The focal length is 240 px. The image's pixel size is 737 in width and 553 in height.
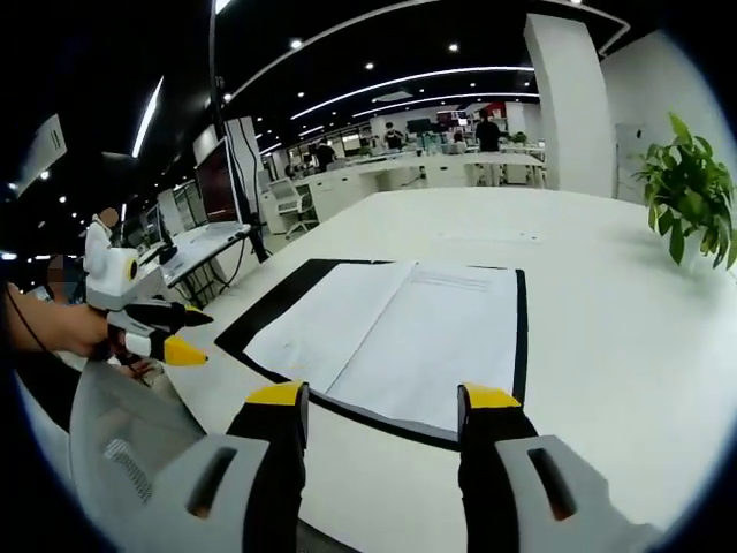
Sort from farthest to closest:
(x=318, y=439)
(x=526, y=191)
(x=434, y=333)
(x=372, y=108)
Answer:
(x=372, y=108)
(x=526, y=191)
(x=434, y=333)
(x=318, y=439)

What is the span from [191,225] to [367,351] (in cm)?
598.5

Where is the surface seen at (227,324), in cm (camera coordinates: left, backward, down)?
(30.2, -41.8, 8.4)

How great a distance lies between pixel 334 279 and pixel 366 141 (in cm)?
599.3

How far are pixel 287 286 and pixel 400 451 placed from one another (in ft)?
1.353

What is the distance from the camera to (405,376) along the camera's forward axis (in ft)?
0.791

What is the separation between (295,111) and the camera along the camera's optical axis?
4.526 m

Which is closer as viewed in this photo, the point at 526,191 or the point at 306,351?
the point at 306,351

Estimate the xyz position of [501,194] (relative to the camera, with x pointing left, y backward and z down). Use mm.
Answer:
(-486, -824, -347)

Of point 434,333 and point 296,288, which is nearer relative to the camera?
point 434,333

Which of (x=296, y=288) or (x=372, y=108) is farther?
(x=372, y=108)

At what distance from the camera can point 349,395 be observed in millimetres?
233

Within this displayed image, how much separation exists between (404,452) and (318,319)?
9.54 inches

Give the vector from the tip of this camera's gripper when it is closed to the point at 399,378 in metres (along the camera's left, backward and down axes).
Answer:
(-0.018, -0.114, 0.038)

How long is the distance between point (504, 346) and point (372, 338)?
16.3cm

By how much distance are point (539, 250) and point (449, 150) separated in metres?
3.833

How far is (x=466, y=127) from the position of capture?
13.074 ft

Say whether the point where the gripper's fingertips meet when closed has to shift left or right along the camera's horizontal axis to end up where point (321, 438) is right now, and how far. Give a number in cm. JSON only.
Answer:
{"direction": "left", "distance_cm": 6.0}

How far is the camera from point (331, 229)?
0.790 meters

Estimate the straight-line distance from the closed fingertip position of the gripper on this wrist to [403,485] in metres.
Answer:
0.112

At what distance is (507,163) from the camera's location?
1.880 m

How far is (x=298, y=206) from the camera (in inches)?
119.43

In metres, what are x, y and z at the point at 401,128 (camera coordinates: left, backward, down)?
(-0.599, -5.311, -3.936)

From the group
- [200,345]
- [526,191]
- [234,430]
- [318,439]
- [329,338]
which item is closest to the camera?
[234,430]

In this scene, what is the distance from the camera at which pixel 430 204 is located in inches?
32.46

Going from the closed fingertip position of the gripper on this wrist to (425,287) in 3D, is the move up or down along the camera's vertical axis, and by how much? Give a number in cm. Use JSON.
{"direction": "up", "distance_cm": 5.4}

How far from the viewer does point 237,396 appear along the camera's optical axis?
0.259 m
